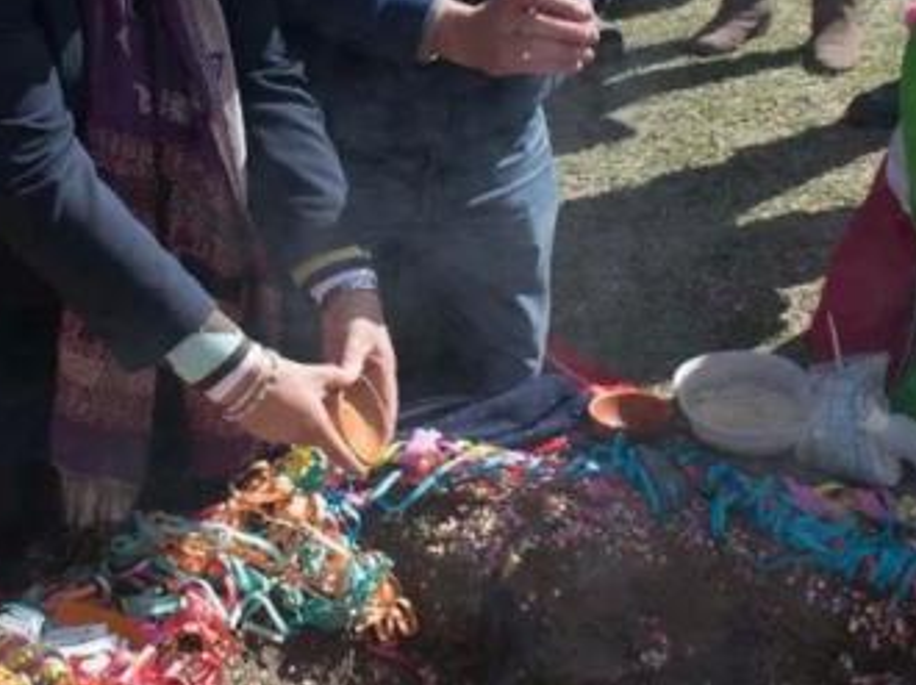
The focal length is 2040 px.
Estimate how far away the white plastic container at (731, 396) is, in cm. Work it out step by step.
Endpoints: (675, 402), (807, 402)
True size ~ 25.0 cm
Apparent size = 807 - 675 = 132 px
Distance = focal length * true size / apparent size = 2040 * 25.0 / 132 = 386.4 cm
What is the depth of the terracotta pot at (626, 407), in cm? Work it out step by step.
Endpoints: (586, 406), (676, 415)
True size ~ 17.0 cm
Apparent size = sqrt((676 - 586)**2 + (415 - 406)**2) = 90 px
Distance = focal length * true size / apparent size = 2040 * 17.0 / 90 = 385.3 cm
